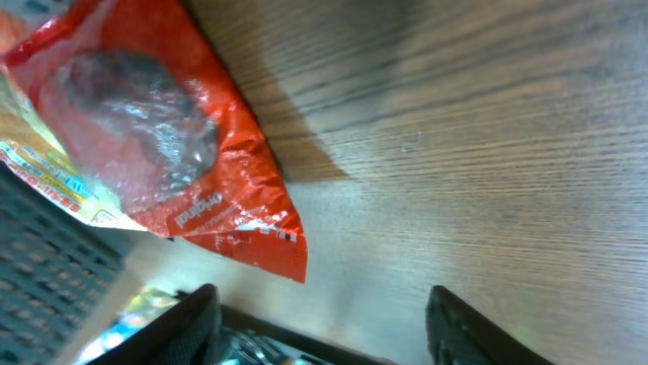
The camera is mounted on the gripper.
What's the distance between the gripper's fingertips and the snack packet located at (117,72) (cm)?

11.8 centimeters

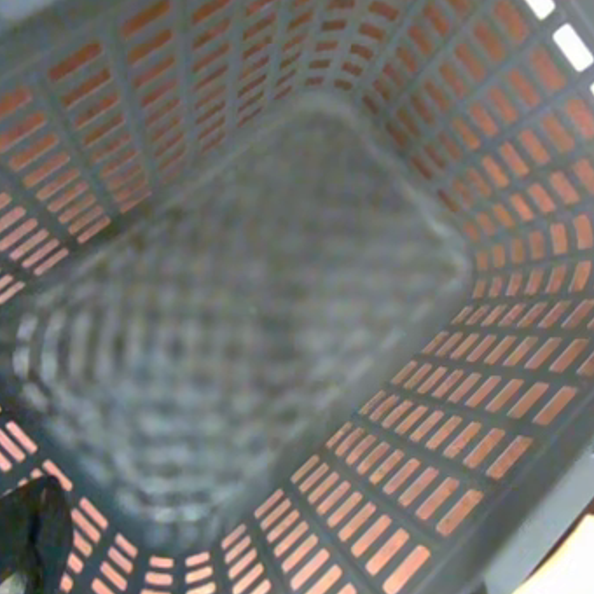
What's the distance between the gripper's fingertips and the grey basket located at (299,261) (cm)?

38.3 centimeters

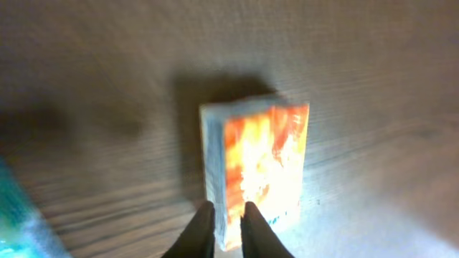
What's the distance between the gripper's fingertips and the snack packet located at (254,128) (cm)?

3.9 centimeters

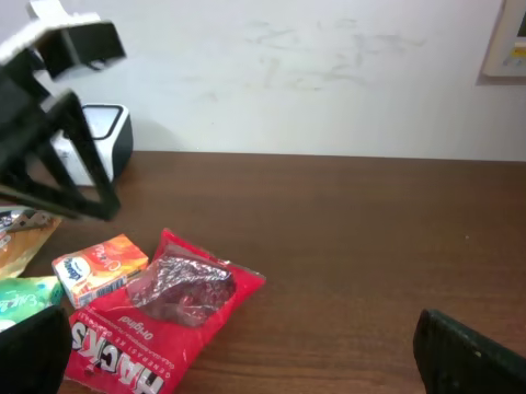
What's the distance between the gripper's fingertips and the green packet located at (21,296) (cm)?

27.1 centimeters

